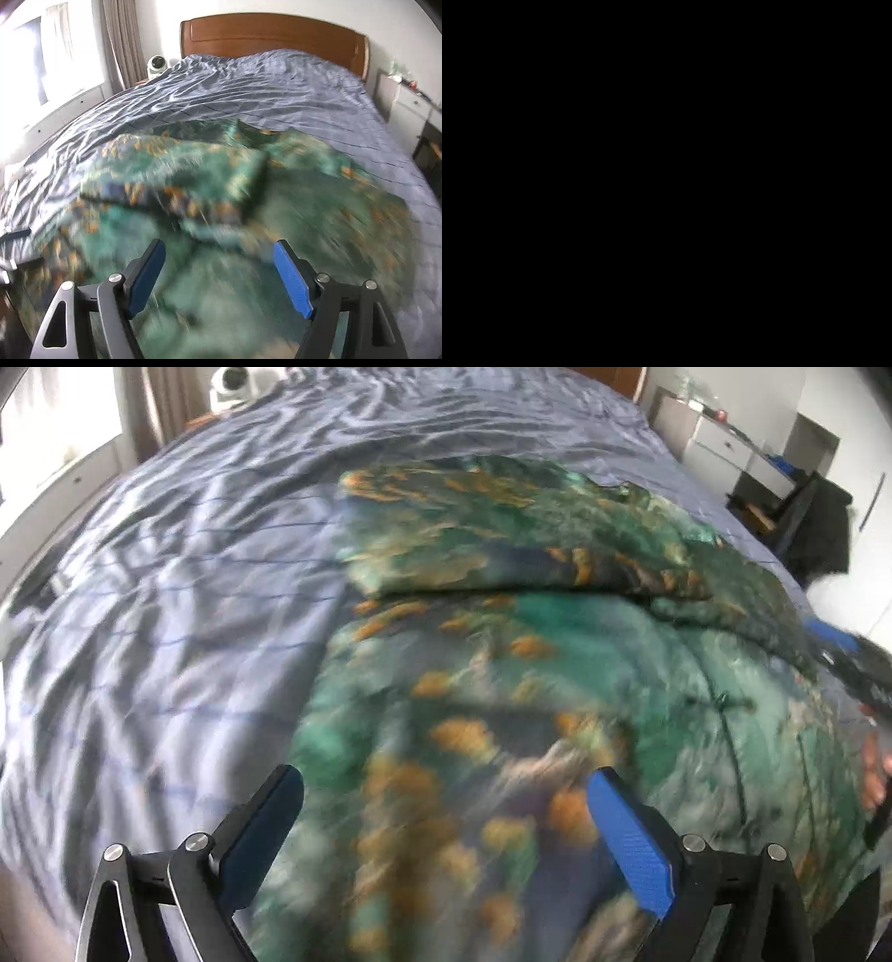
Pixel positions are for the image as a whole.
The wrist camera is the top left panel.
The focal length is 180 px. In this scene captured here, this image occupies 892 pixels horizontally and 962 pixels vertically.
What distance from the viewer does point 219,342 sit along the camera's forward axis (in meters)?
0.11

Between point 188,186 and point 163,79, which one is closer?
point 188,186

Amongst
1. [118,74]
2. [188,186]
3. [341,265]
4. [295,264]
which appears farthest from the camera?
[118,74]

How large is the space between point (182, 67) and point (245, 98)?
881 millimetres

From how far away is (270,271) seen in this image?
0.549 ft

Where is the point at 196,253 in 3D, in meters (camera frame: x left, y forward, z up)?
(0.027, 0.190, -0.082)

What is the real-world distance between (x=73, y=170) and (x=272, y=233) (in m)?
0.47

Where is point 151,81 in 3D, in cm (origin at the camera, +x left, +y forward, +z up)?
(45.8, 103.3, 66.7)

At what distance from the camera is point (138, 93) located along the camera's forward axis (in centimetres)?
83.8

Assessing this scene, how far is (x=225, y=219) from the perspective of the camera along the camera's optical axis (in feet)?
0.69

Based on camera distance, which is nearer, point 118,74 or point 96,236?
point 96,236

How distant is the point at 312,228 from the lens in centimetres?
18.3

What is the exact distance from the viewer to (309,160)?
0.31 meters

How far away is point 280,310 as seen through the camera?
0.13m

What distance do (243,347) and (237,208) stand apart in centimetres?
15.5

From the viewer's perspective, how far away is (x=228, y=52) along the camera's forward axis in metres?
1.36

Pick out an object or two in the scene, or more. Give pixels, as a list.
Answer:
- headboard [269, 33]

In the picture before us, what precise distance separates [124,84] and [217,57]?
1.19 m
